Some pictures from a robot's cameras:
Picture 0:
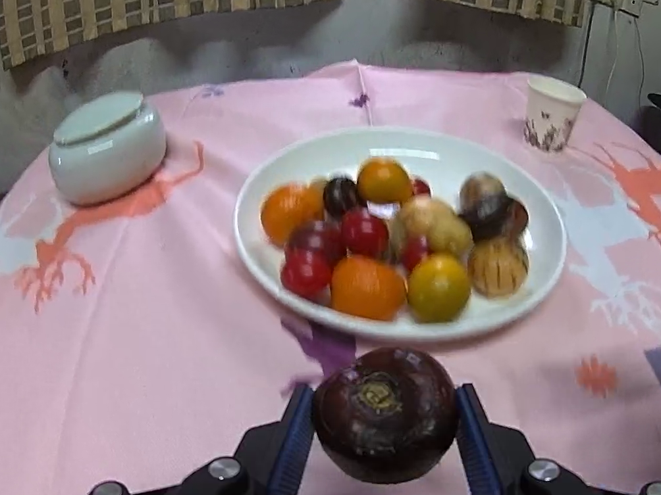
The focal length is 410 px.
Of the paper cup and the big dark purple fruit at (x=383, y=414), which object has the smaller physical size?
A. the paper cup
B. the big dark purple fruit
B. the big dark purple fruit

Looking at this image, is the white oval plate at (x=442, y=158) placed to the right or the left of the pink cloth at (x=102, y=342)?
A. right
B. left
A. right

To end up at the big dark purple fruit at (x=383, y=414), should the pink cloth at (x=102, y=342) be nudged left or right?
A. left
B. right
B. right

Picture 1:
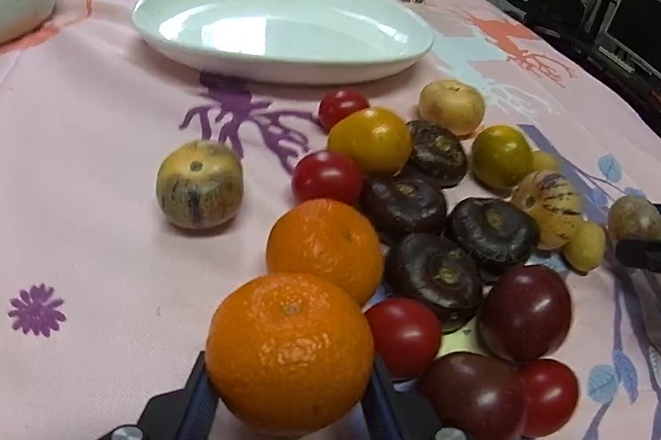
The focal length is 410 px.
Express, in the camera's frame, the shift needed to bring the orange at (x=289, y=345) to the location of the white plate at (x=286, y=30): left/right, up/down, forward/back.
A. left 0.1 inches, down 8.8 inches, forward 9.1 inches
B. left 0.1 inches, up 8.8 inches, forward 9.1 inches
B. left 0.1 inches, up 8.8 inches, forward 9.1 inches

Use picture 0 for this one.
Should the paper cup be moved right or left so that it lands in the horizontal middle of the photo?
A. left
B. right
A. left

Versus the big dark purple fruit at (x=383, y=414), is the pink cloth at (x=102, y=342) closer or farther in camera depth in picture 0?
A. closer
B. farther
B. farther

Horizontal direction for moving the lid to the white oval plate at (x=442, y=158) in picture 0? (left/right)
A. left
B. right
B. right

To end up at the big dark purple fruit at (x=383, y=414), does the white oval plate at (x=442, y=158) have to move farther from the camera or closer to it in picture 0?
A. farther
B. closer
B. closer

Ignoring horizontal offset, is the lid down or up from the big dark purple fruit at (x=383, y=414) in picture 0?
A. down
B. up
B. up

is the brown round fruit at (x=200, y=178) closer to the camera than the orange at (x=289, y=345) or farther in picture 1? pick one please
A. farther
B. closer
A. farther

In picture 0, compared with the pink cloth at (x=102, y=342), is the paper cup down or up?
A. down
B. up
B. up

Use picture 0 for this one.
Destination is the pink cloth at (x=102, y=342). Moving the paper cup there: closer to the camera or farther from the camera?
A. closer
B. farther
A. closer

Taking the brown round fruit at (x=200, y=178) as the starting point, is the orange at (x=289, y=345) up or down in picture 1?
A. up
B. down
B. down

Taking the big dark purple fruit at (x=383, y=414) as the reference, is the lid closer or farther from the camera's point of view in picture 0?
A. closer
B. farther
B. farther

